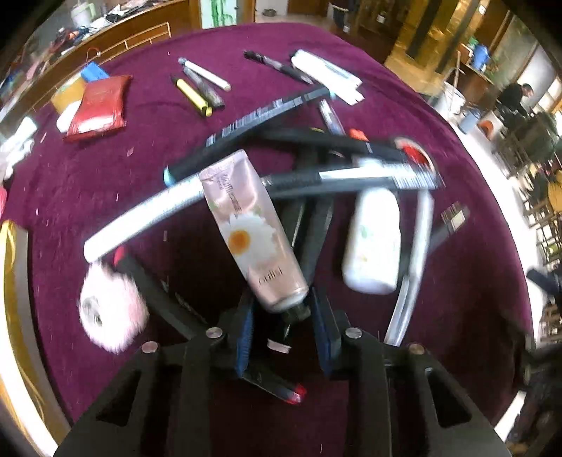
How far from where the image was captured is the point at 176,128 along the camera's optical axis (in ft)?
0.563

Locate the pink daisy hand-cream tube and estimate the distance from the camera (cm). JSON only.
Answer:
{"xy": [252, 229], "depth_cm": 10.4}

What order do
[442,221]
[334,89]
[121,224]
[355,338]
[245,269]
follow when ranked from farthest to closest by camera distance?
[334,89] > [442,221] > [121,224] > [245,269] > [355,338]

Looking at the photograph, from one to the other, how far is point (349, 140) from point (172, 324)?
6.60 inches

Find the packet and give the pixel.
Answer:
[98,105]

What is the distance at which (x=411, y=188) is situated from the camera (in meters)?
0.129

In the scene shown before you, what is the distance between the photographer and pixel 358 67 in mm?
247

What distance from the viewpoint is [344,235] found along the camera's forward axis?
147 millimetres

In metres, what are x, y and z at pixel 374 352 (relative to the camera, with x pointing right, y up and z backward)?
(0.032, -0.040, -0.063)

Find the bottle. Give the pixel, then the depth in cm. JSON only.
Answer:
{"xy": [373, 239], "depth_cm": 11.7}

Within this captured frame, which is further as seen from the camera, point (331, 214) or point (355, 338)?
point (331, 214)

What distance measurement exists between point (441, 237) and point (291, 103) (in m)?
0.160

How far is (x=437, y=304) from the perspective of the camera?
0.133 metres

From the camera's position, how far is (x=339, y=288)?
133 millimetres

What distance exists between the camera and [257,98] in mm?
195

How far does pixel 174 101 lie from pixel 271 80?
117 mm

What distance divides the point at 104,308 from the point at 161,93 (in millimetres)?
249

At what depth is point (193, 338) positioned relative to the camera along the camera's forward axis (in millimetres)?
72

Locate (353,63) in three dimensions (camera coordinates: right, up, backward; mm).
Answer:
(116, 283, -252)

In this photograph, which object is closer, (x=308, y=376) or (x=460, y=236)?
(x=308, y=376)
